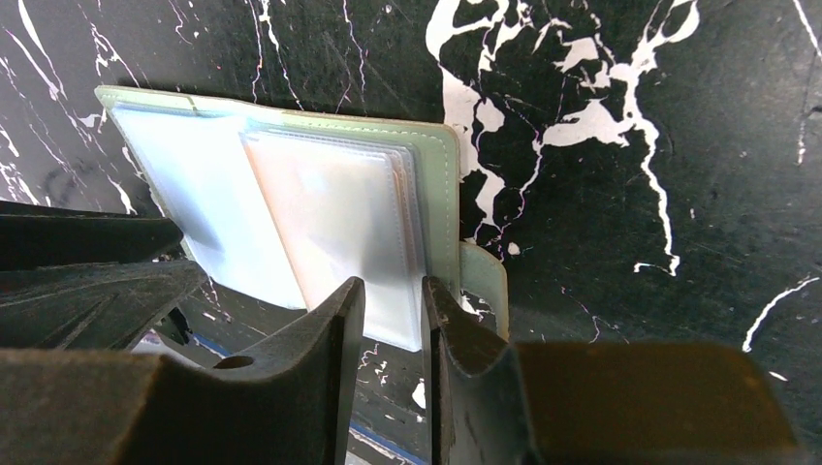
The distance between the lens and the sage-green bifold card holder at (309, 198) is 153 millimeters.
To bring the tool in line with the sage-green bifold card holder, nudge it left.
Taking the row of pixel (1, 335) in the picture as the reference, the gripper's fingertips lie above it.
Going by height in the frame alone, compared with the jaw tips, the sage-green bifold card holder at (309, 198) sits higher.
